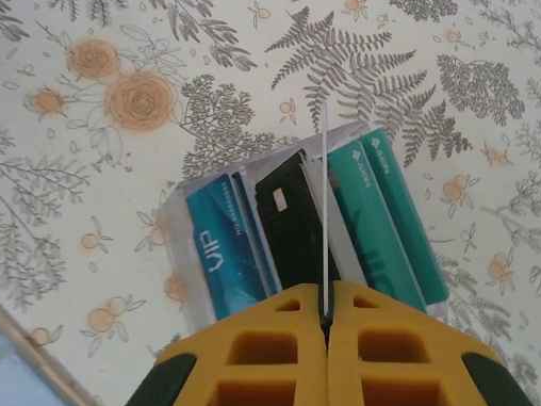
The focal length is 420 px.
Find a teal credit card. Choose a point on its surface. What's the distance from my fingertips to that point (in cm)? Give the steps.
Where the fingertips would meet: pixel (327, 305), depth: about 9.4 cm
Teal credit card: pixel (386, 168), depth: about 20.4 cm
Ahead = object depth - fingertip depth = 20.4 - 9.4 = 11.0 cm
Right of the fingertips: about 2.9 cm
Down from the fingertips: about -2.6 cm
Straight-line distance = sqrt(ahead^2 + right^2 + down^2) = sqrt(11.0^2 + 2.9^2 + (-2.6)^2) = 11.7 cm
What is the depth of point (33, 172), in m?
0.240
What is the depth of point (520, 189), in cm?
29.5
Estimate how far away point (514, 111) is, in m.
0.313
